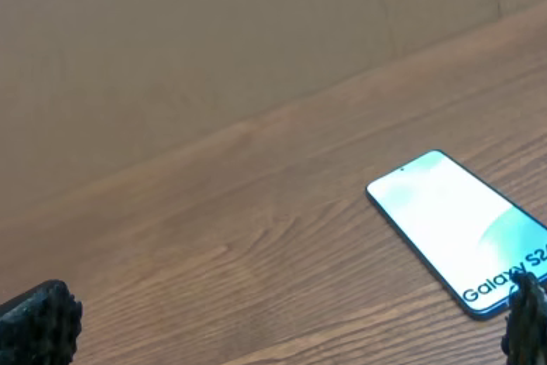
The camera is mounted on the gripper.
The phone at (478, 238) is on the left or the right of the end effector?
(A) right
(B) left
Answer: A
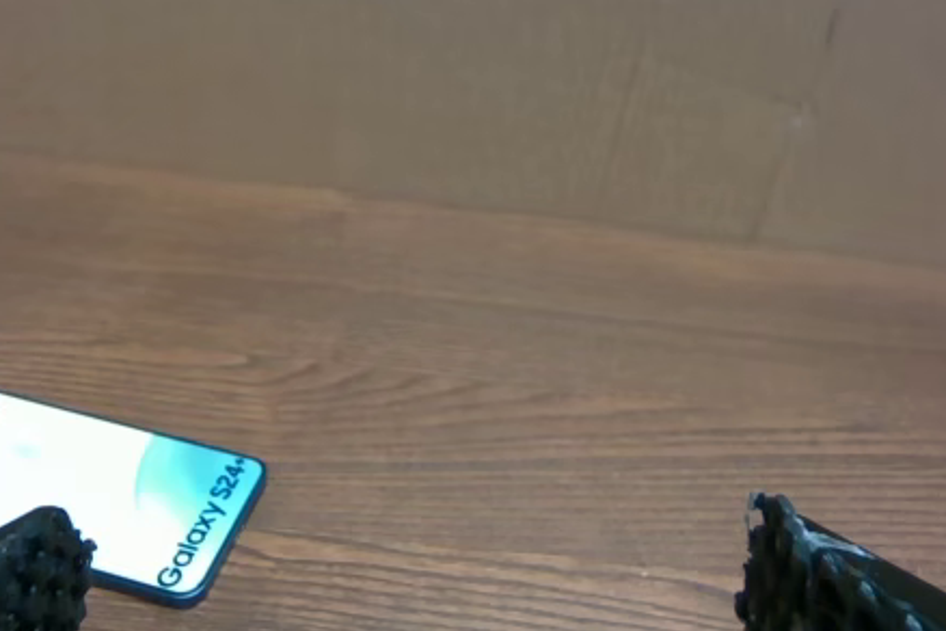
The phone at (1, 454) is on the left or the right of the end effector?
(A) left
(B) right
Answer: A
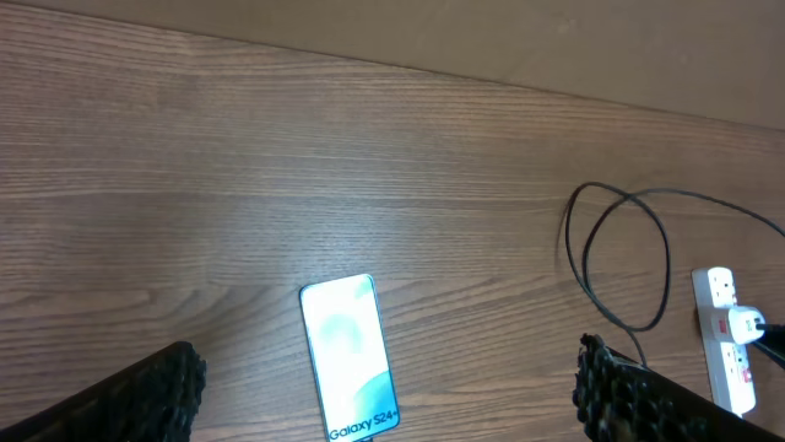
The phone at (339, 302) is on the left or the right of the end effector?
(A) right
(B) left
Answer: B
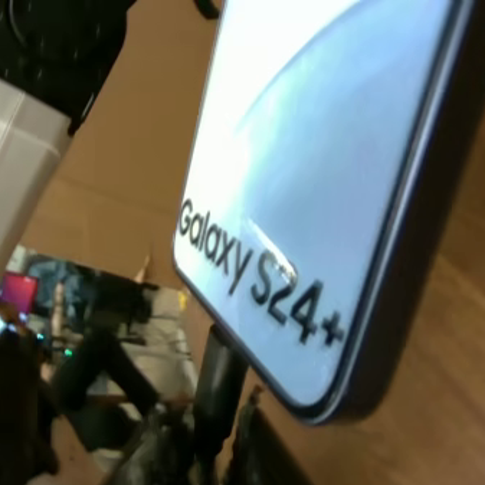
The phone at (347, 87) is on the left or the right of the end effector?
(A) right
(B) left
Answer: A
